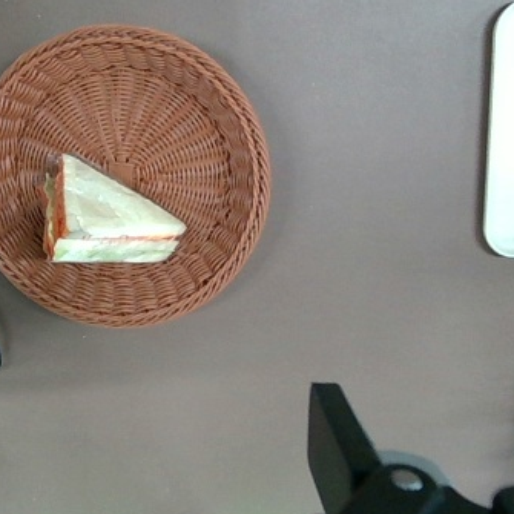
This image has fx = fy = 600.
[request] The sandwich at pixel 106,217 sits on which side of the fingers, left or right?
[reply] Left.
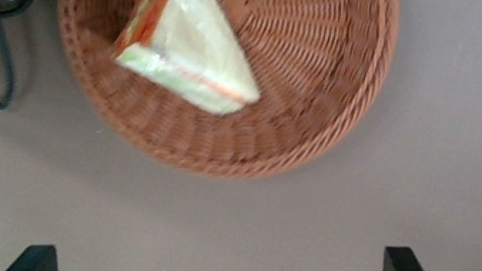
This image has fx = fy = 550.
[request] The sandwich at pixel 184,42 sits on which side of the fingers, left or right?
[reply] Left.
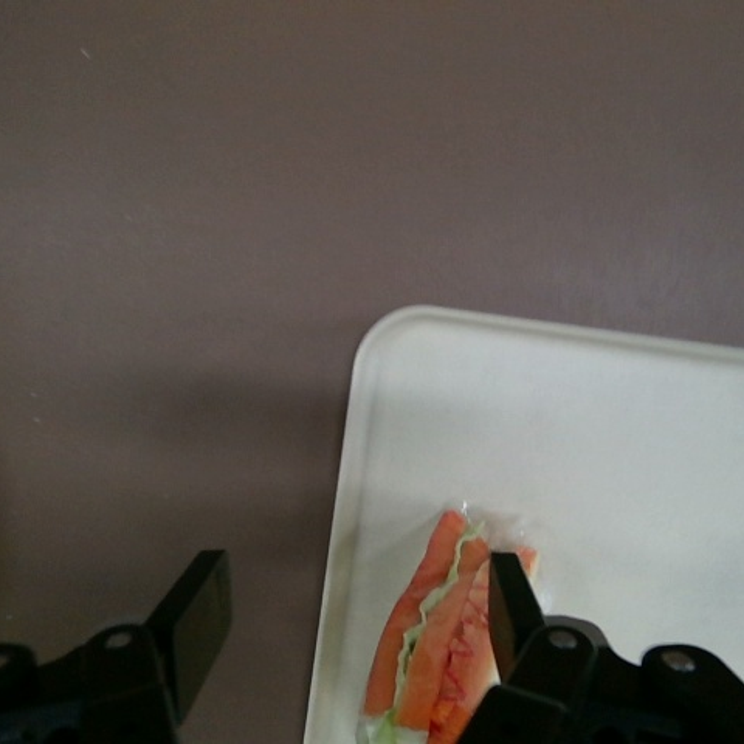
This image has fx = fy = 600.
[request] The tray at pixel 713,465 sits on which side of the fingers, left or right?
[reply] Right.
